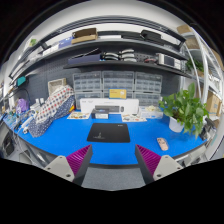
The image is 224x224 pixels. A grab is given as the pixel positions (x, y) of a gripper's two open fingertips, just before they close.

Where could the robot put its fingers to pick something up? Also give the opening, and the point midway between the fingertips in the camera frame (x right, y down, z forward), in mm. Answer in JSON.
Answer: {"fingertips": [[156, 144], [168, 144]], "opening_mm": 80, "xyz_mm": [300, 197, 431]}

